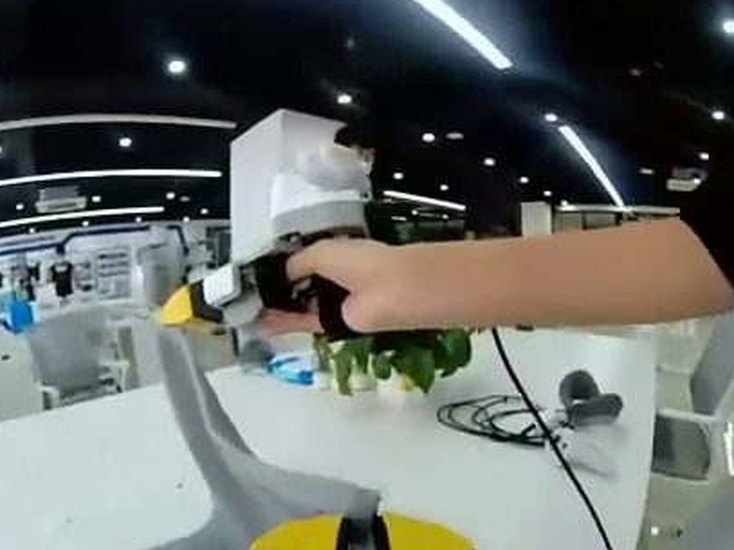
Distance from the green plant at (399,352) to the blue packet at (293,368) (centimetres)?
About 39.8 centimetres apart.
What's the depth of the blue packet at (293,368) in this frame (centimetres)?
Somewhere near 104.3 centimetres.
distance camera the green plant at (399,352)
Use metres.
Around 0.776 metres.
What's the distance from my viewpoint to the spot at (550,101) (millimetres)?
The camera is 3469 millimetres from the spot at (550,101).
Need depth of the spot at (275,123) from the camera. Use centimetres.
That's 358.8 centimetres.
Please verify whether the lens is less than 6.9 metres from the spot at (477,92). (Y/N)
Y
